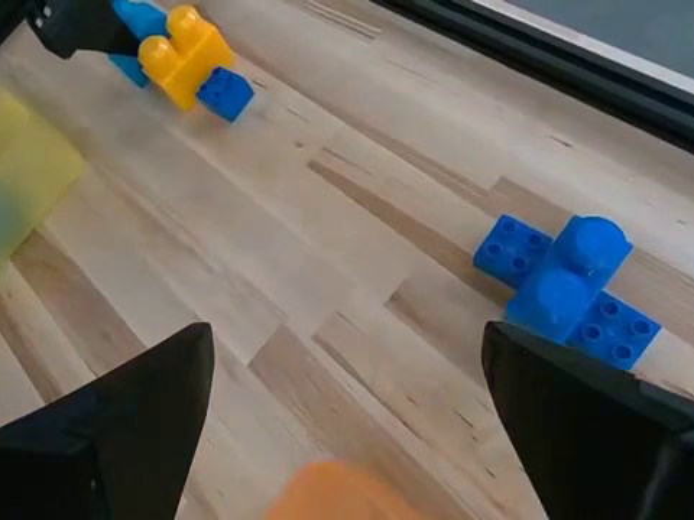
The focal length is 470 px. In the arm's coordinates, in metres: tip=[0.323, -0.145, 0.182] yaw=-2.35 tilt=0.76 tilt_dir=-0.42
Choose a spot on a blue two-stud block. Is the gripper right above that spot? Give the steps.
Blue two-stud block: at (561, 269)
Going straight down, the gripper lands at: (427, 396)
Gap right in the picture: about 0.073 m
Gap up in the picture: about 0.055 m
Picture right, in the arm's axes = (cos(yaw), sin(yaw)) = (cos(-2.35), sin(-2.35)) = (-0.703, -0.711)
Picture up, in the arm's axes = (-sin(yaw), cos(yaw)) = (0.711, -0.703)
Move = gap right * picture right + gap up * picture up = 0.073 * (-0.703, -0.711) + 0.055 * (0.711, -0.703) = (-0.012, -0.091) m
Target = tip + move = (0.323, -0.145) + (-0.012, -0.091) = (0.311, -0.236) m
Length of the move = sqrt((-0.012)^2 + (-0.091)^2) = 0.092 m
Lined up (within 0.02 m)? 0.092 >= 0.02, so no
